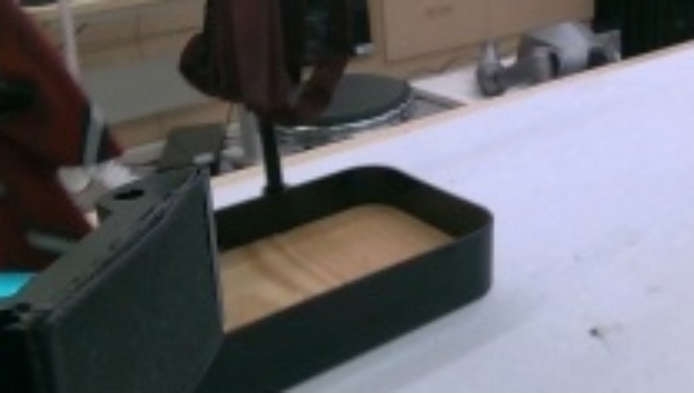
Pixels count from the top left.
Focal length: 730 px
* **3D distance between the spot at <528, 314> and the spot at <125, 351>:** 0.223 m
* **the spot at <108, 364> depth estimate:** 0.073 m
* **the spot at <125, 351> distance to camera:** 0.076 m
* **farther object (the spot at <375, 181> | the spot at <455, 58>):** the spot at <455, 58>
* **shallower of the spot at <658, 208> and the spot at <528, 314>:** the spot at <528, 314>
